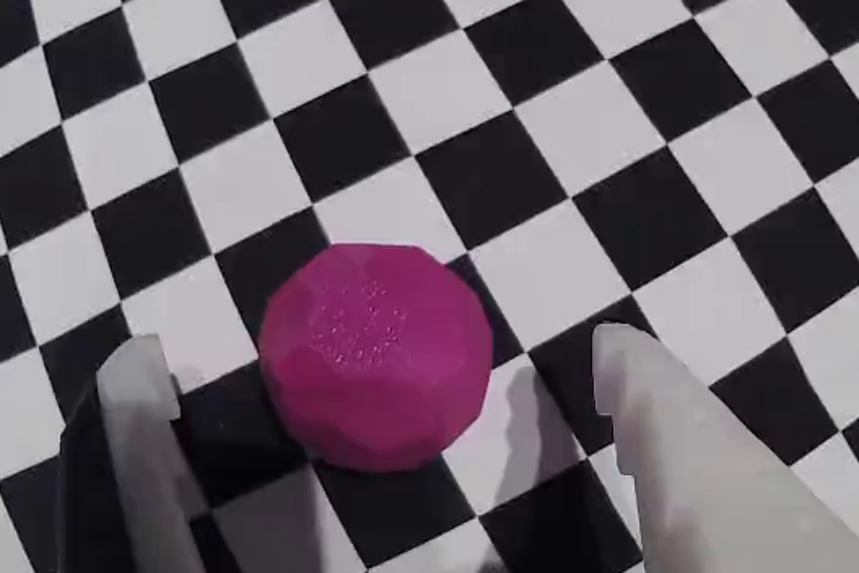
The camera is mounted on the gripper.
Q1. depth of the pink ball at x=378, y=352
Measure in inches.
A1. From the lens, the pink ball at x=378, y=352 is about 4.4 in away.

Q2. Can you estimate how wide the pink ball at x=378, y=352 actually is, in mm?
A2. The estimated width of the pink ball at x=378, y=352 is 33 mm.

